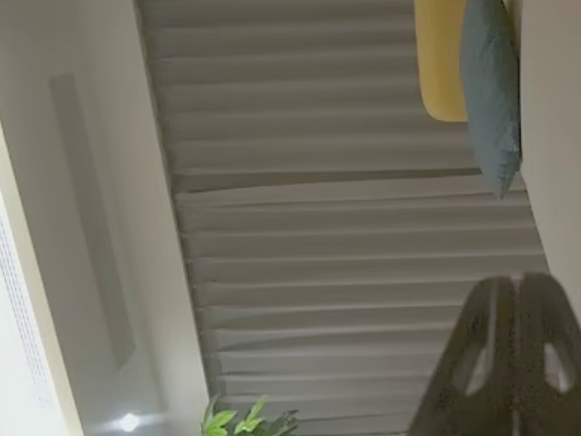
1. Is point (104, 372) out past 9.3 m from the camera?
no
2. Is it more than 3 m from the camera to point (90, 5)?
yes
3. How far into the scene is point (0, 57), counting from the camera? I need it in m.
3.48 m
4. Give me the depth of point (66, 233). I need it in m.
3.93 m
